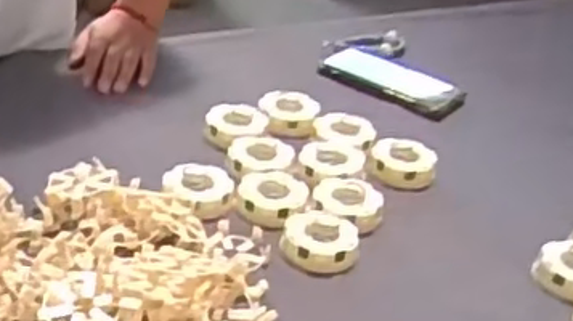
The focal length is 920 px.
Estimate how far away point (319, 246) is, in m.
0.781
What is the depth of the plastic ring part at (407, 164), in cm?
92.4
